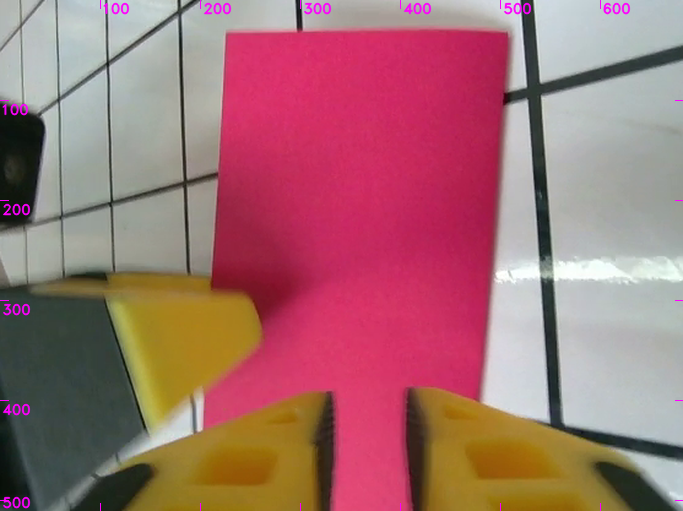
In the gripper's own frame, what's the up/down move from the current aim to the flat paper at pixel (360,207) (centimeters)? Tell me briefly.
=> Move 1.0 centimetres up.
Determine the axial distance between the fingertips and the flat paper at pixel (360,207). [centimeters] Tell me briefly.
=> Roughly 7.8 centimetres ahead of the tips.
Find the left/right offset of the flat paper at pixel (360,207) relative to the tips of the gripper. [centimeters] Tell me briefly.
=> Should be 0.2 centimetres left.
